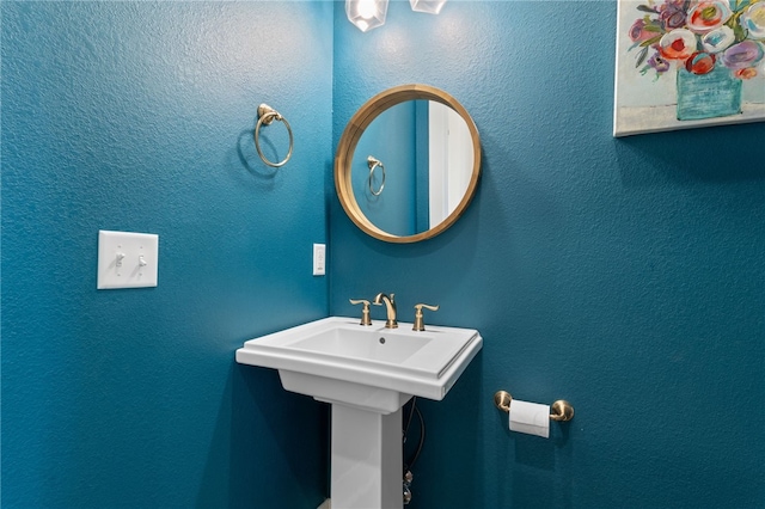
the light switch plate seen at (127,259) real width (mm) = 112
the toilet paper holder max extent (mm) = 199
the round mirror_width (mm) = 477
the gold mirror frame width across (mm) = 482
